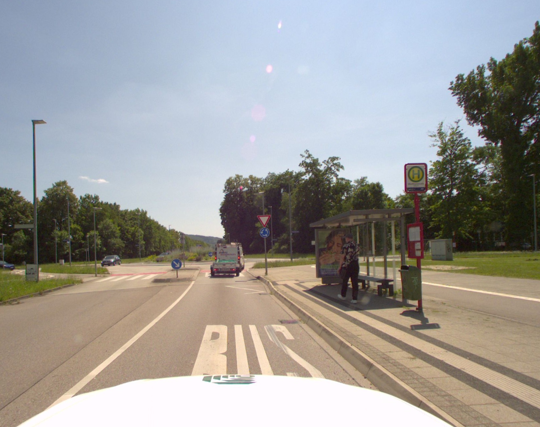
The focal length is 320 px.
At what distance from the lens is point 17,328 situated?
6166 millimetres

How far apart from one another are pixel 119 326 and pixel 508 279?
40.8ft

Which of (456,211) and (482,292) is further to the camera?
(456,211)

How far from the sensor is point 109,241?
68428 millimetres

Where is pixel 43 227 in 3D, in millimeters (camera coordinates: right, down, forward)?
(-48400, 2680, 62296)

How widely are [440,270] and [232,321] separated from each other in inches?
513

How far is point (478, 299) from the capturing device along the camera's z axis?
27.0ft

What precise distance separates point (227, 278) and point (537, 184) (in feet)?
183

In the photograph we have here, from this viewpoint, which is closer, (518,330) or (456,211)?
(518,330)

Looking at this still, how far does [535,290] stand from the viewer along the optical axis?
923 cm

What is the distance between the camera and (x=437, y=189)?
5930cm

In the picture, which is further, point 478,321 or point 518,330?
point 478,321

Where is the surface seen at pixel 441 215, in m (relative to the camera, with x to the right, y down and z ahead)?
(28.14, 0.77, 59.24)

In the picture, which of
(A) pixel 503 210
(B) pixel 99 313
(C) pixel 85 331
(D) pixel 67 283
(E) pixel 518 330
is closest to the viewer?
(E) pixel 518 330

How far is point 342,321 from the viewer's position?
6.25 m

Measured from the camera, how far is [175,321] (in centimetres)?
679

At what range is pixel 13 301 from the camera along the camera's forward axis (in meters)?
10.8

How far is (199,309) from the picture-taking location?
8.48 metres

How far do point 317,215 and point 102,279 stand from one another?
46463 mm

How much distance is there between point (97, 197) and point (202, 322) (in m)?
78.9

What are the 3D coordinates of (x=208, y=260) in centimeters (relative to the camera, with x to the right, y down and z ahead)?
(-778, 568, 3843)

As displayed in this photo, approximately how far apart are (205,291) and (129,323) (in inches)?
240

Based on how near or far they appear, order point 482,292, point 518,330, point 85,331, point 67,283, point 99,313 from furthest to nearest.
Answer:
point 67,283, point 482,292, point 99,313, point 85,331, point 518,330
